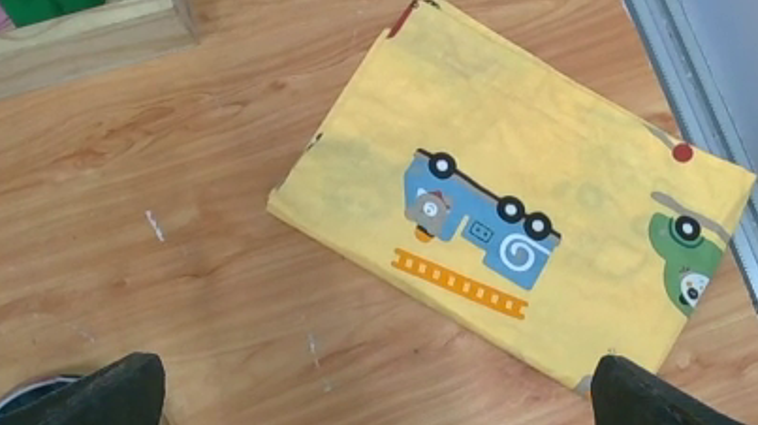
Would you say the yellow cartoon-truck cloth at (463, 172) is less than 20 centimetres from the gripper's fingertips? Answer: nope
